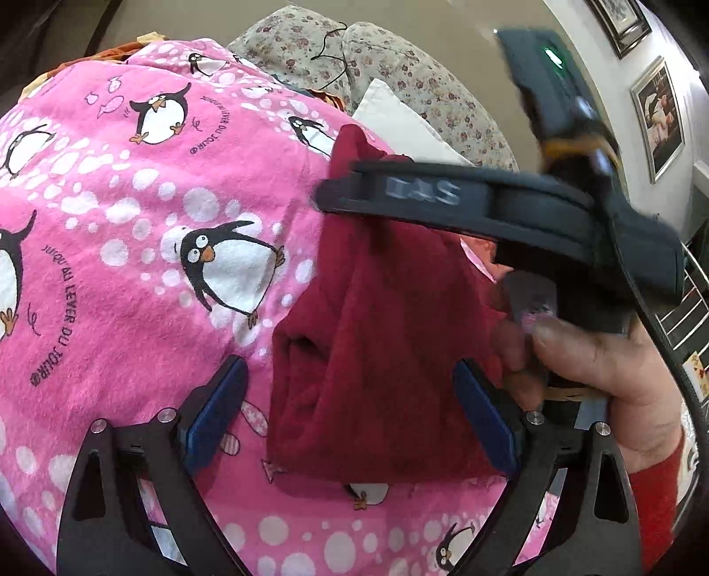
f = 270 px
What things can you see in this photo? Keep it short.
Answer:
Red cloth, pink penguin-print fabric, floral upholstery, white cushion, hand holding a black device, framed pictures, gripper jaws
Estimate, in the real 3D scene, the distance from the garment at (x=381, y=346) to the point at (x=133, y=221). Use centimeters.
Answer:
13.0 cm
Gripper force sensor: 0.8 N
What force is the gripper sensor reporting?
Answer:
0.8 N
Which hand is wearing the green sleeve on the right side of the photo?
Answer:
The sleeve by the hand on the right is red, not green, and it's hard to say for sure which hand it is.
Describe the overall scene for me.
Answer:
A folded dark red cloth sits in front of pink fabric printed with cartoon penguins and pale dots, with two gripper jaws reaching in from the bottom. On the right, a hand holds a black device. Behind are floral upholstery, a white cushion and framed pictures on the wall.
